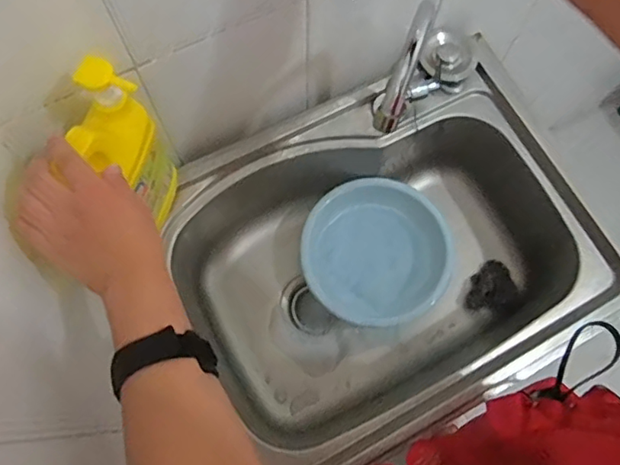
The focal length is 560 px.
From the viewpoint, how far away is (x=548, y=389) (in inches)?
21.21

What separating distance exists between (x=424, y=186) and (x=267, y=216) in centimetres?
26.5

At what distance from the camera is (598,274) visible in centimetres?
72.5

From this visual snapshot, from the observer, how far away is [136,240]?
0.454 meters

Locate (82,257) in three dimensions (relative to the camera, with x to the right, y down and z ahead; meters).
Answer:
(-0.183, 0.020, 0.452)

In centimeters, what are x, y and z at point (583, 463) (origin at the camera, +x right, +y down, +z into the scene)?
(16.1, 13.6, 32.6)

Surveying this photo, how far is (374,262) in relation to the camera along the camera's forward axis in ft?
2.853

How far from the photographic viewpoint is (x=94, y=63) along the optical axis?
49.0cm

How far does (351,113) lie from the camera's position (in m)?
0.775

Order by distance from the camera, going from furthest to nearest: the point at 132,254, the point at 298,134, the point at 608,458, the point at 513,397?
the point at 298,134, the point at 513,397, the point at 132,254, the point at 608,458

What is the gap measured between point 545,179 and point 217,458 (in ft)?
2.039

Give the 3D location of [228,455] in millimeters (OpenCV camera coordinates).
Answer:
(-48, 131, 328)

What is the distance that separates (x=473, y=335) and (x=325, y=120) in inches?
15.75

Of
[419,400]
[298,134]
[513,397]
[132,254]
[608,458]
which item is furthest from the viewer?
[298,134]

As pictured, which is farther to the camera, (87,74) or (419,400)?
(419,400)

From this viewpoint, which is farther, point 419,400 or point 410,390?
point 410,390

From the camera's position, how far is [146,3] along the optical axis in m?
0.544

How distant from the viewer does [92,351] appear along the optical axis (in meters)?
0.501

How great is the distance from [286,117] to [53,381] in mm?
477

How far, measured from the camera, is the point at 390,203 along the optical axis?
2.819ft

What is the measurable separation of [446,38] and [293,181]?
31.4 centimetres

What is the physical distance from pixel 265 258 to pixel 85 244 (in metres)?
0.445

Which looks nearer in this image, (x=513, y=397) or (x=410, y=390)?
(x=513, y=397)
